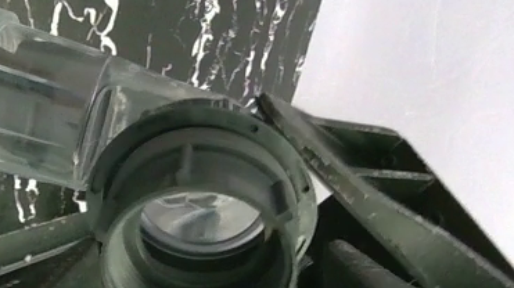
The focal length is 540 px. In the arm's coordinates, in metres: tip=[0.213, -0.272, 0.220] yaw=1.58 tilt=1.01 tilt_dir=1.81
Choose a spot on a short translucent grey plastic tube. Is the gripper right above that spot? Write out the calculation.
Short translucent grey plastic tube: at (13, 99)
Where the gripper would land: (61, 169)
Gap right in the picture ≈ 0.000 m
Gap up in the picture ≈ 0.021 m
Picture right, in the arm's axes = (cos(yaw), sin(yaw)) = (cos(1.58), sin(1.58)) = (-0.009, 1.000)
Picture up, in the arm's axes = (-sin(yaw), cos(yaw)) = (-1.000, -0.009)
Move = gap right × picture right + gap up × picture up = 0.000 × (-0.009, 1.000) + 0.021 × (-1.000, -0.009) = (-0.021, 0.000) m
Goal = tip + move = (0.213, -0.272) + (-0.021, 0.000) = (0.192, -0.272) m
Distance to move = √((-0.021)² + 0.000²) = 0.021 m
Lined up (within 0.02 m)? 0.021 ≥ 0.02, so no
